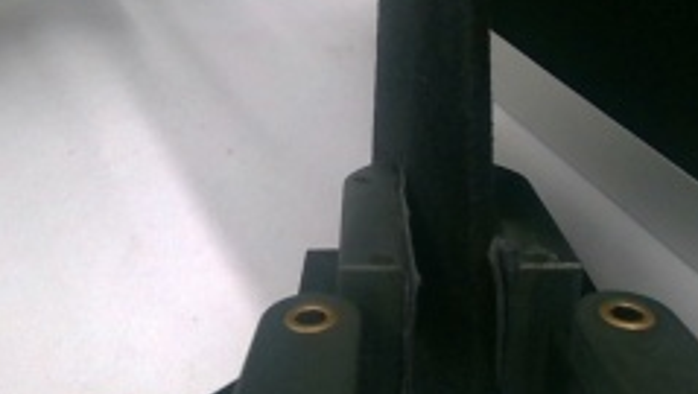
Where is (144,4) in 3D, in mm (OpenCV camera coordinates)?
(-78, -74, 243)

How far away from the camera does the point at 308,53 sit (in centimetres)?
20.7

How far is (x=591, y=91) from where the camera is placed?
137 millimetres

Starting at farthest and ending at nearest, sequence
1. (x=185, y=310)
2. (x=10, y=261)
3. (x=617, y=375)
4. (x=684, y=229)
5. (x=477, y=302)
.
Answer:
(x=10, y=261) > (x=185, y=310) > (x=684, y=229) > (x=477, y=302) > (x=617, y=375)

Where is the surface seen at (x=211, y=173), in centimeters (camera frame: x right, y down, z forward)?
(-3.9, -0.7, 18.4)

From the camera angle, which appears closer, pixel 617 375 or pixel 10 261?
pixel 617 375

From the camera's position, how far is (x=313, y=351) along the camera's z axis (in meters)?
0.066

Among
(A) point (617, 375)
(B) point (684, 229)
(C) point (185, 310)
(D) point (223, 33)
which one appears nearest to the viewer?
(A) point (617, 375)

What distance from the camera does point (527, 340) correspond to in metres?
0.077

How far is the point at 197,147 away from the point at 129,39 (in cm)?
6.7

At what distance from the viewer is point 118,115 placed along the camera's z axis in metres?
0.208

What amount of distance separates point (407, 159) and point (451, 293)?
2.2 cm

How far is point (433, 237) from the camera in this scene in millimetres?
89

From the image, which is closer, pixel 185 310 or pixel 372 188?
pixel 372 188

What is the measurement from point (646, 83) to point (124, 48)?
0.586 ft

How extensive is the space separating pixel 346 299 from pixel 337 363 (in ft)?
0.046

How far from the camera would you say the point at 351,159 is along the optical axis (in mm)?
176

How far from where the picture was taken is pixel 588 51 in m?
0.130

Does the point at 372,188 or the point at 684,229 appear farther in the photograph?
the point at 684,229

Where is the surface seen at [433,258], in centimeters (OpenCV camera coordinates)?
(1.2, 0.9, 8.9)

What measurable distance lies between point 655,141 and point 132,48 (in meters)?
0.177

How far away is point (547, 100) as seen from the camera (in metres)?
0.155
